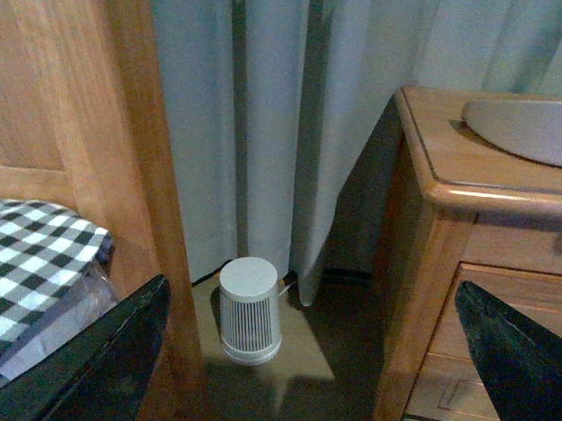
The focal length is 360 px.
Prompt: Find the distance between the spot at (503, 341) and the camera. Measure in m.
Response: Close to 0.082 metres.

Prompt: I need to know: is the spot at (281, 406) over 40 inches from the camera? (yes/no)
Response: No.

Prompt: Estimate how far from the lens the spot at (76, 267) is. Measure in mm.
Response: Somewhere near 247 millimetres.

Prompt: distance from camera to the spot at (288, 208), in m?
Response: The spot at (288, 208) sits about 0.807 metres away.

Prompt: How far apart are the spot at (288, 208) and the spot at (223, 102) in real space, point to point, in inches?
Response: I get 10.3 inches.

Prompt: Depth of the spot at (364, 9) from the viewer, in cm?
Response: Roughly 56.4 centimetres.

